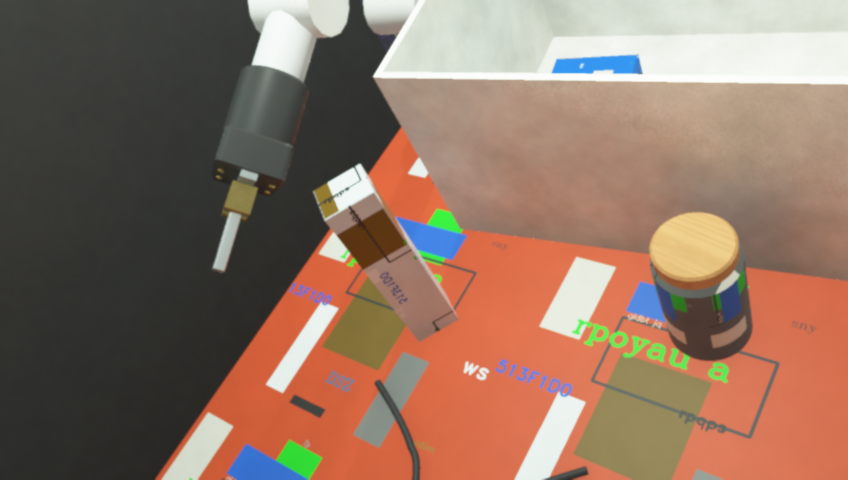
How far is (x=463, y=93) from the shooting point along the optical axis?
62.6 centimetres

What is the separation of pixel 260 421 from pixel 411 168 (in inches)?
13.15

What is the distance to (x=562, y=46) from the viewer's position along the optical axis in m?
0.925

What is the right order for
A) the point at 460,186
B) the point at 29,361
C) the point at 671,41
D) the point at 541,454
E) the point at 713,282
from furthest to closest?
the point at 29,361
the point at 671,41
the point at 460,186
the point at 541,454
the point at 713,282

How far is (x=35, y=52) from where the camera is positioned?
0.856 metres

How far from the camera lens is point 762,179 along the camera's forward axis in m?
0.565

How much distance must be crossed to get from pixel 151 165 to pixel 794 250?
0.768 meters

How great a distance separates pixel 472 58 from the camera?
2.567ft

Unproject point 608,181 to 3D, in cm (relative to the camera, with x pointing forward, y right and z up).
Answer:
(64.3, 15.5, 4.9)

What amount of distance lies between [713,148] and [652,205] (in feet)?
0.314

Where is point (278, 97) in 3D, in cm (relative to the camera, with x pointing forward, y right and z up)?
(61.9, -11.8, 11.5)

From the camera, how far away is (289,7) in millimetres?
631

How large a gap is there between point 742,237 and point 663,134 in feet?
0.427

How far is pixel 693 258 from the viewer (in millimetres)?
547

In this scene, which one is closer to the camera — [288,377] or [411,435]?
[411,435]

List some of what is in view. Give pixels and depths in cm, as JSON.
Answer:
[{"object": "jar", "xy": [702, 285], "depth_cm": 54.1}]

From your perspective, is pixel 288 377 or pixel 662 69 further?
pixel 662 69

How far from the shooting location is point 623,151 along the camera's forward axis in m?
0.604
